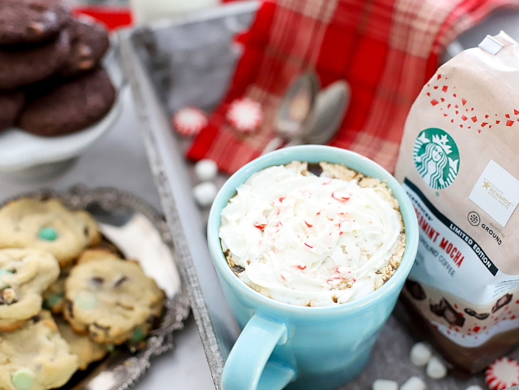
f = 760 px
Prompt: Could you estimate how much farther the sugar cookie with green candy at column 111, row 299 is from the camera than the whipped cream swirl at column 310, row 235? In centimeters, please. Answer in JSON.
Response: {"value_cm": 5.0}

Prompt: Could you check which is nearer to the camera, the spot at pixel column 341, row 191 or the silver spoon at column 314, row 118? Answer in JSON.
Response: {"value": "spot at pixel column 341, row 191"}

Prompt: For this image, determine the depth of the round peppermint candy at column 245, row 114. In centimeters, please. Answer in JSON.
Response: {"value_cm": 50.0}

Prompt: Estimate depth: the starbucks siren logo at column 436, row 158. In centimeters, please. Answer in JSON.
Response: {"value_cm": 34.1}

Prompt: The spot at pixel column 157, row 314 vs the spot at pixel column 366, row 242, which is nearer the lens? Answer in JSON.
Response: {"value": "spot at pixel column 366, row 242"}

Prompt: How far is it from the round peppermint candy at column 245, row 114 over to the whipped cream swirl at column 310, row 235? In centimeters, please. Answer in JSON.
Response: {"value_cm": 18.5}

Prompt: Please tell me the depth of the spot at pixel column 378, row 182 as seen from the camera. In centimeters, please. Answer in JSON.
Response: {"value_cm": 35.3}

